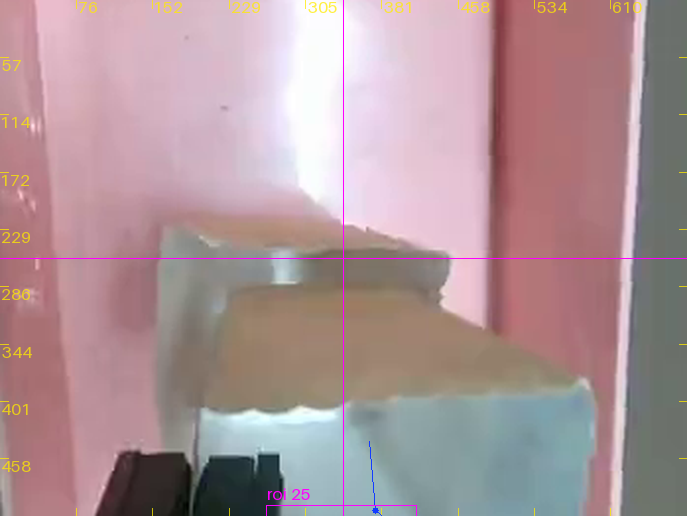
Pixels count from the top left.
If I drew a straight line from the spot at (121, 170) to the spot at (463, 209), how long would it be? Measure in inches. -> 6.6
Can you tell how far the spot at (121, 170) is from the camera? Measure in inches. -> 13.7
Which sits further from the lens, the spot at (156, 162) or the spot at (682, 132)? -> spot at (682, 132)
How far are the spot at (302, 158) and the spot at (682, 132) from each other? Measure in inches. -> 7.6
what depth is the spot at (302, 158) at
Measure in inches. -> 14.4
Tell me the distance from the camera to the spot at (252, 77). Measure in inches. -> 14.0
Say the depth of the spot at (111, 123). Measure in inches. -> 13.6
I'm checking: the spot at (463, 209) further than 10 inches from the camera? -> yes
